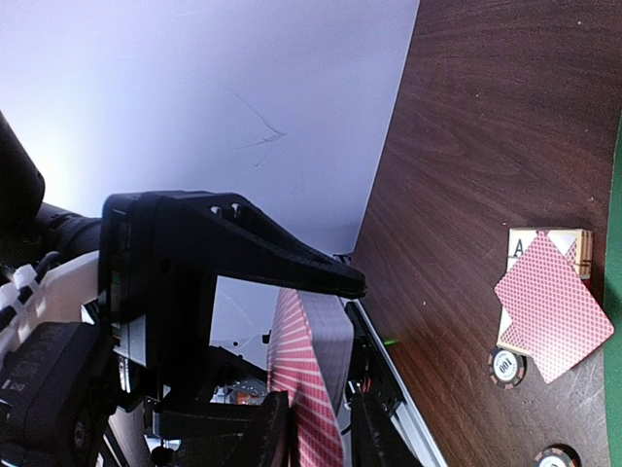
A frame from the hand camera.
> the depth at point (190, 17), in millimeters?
roughly 378 mm
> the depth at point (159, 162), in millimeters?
roughly 478 mm
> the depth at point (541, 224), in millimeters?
roughly 213 mm
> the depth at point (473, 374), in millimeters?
roughly 261 mm
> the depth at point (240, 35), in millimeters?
roughly 406 mm
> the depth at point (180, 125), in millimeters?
roughly 456 mm
